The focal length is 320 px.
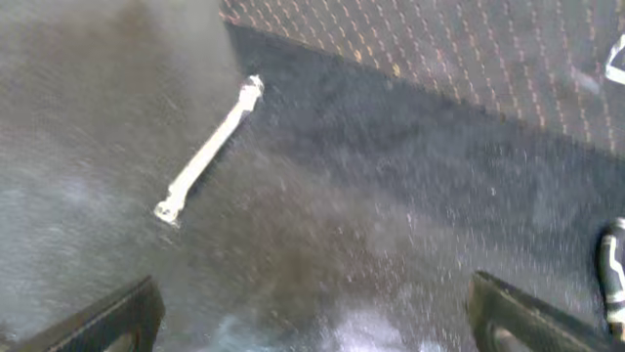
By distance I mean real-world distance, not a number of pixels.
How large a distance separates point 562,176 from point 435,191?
14.6cm

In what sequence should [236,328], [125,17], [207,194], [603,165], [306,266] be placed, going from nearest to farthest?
[236,328], [306,266], [207,194], [603,165], [125,17]

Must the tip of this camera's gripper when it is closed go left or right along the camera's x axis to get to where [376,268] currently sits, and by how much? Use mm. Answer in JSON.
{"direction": "right", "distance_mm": 65}

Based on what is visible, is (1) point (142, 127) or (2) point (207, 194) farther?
(1) point (142, 127)

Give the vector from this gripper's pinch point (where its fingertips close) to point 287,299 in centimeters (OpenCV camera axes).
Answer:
(-1.7, 7.4, 18.6)

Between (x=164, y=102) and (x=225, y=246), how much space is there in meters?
0.196

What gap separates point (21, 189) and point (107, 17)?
26.6 cm

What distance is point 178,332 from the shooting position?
0.877 ft

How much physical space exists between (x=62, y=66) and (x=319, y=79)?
325 millimetres

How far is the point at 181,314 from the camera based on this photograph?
0.274 m

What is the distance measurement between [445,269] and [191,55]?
1.280 feet

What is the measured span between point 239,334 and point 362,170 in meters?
0.198

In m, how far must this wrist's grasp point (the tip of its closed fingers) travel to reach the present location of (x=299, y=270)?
0.204

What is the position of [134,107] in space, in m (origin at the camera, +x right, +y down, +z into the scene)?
(-0.203, -0.082, 0.372)

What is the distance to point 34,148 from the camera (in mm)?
343

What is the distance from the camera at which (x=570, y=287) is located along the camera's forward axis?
0.292 metres

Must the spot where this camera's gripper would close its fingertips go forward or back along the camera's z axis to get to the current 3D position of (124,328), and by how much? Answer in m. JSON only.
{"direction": "back", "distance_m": 0.018}

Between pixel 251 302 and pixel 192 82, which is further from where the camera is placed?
pixel 192 82

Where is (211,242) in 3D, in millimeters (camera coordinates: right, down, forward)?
(-91, 62, 303)

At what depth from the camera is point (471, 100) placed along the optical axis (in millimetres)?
387

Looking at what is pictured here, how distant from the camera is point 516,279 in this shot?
11.61 inches

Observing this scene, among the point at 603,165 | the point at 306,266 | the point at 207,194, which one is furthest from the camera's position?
the point at 603,165

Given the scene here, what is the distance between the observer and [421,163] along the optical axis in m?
0.347

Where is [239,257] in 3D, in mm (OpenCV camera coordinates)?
(-62, 76, 297)

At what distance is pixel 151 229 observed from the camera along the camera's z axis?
30.7 centimetres

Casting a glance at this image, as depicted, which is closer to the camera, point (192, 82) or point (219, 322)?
point (219, 322)

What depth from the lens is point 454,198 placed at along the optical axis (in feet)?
1.081
